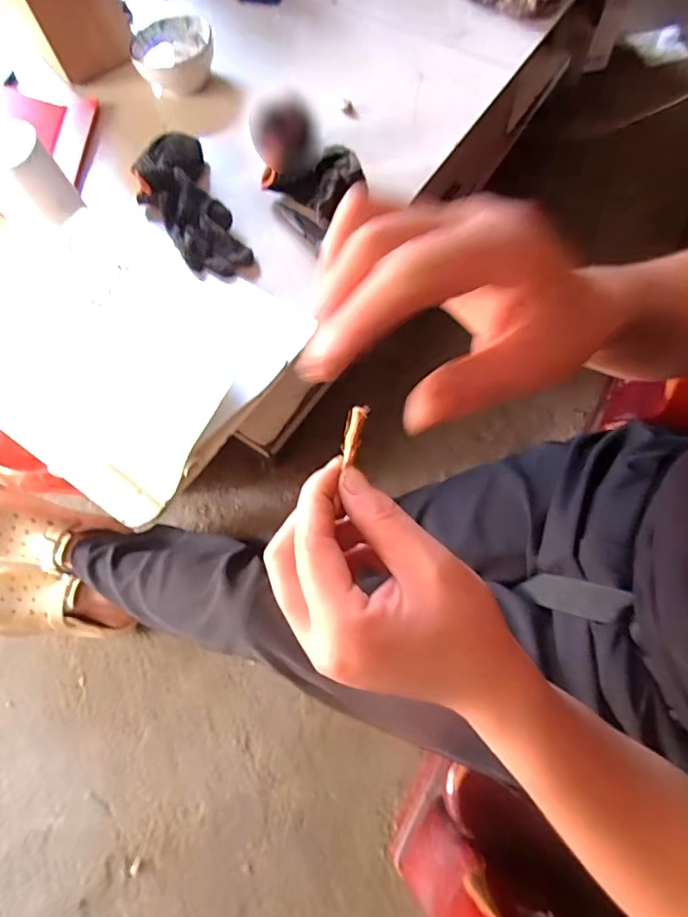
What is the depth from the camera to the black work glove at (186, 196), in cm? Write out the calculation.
Opposite edges: (159, 136), (228, 279)
Real size across the line of sight ~ 19.5 cm
Size in pixels = sqrt((228 - 159)**2 + (279 - 136)**2) = 159 px
Focal length ~ 500 px
Depth = focal length * real size / size in pixels = 500 * 19.5 / 159 = 61.3 cm
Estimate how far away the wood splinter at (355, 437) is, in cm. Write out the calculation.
Opposite edges: (361, 406), (344, 468)
Real size across the line of sight ~ 3.0 cm
Size in pixels = sqrt((361 - 344)**2 + (468 - 406)**2) = 64 px
Depth = focal length * real size / size in pixels = 500 * 3.0 / 64 = 23.4 cm
